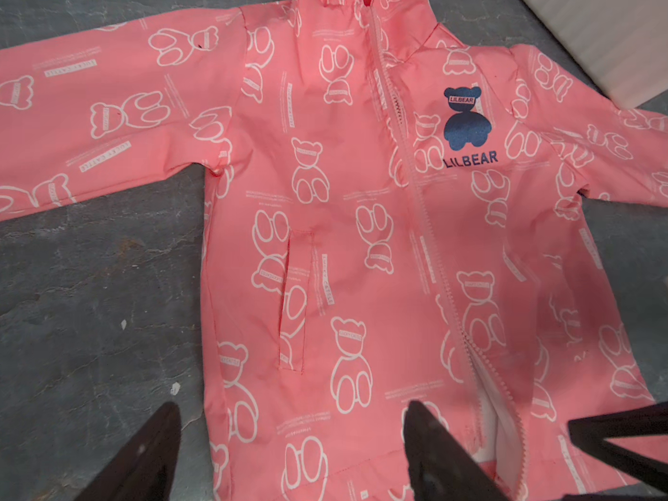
**Suppose a toy car drives from the navy bear logo straight to the photo's left side. Does it have to cross the middle of the photo?**
Yes.

**The navy bear logo would linger in the frame longest under a pan in which direction, left or right?**
Right.

